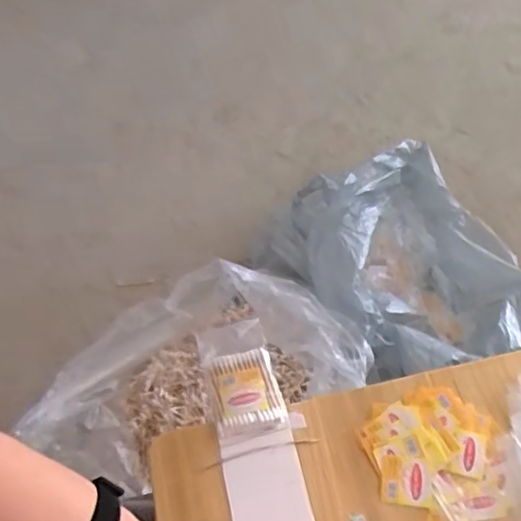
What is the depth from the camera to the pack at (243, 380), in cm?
53.3
